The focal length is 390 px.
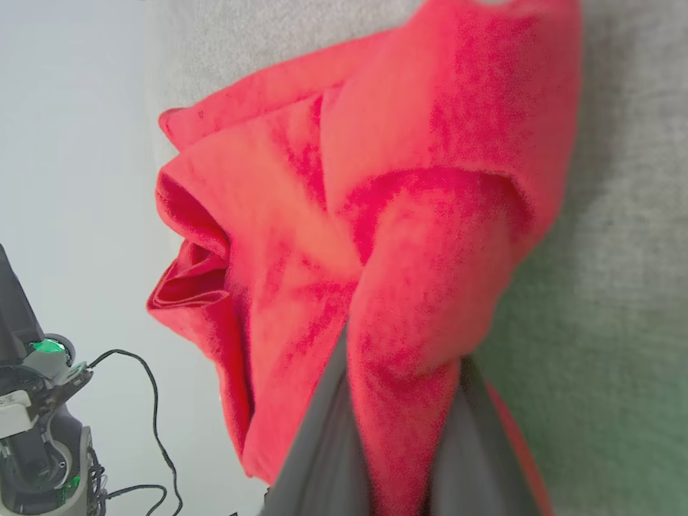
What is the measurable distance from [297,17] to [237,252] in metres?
0.109

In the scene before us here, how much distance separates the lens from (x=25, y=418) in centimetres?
25.8

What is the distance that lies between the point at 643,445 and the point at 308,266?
0.113 m

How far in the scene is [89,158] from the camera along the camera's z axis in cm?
77.6

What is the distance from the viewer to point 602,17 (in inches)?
2.69

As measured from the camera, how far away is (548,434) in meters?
0.100

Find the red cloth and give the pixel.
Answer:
(397, 171)

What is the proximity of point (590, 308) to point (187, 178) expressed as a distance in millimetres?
172

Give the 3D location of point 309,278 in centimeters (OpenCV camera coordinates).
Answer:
(-1.2, 0.7, 14.7)

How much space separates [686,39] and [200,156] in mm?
167

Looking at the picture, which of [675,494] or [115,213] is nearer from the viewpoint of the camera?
[675,494]

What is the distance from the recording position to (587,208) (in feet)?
0.256

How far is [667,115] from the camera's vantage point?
63 millimetres

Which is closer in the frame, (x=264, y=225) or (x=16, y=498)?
(x=264, y=225)

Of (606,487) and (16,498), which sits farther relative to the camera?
(16,498)

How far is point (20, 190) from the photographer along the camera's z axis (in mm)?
724

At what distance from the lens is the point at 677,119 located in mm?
61

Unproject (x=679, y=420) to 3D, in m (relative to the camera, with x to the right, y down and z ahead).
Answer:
(0.070, 0.034, 0.071)
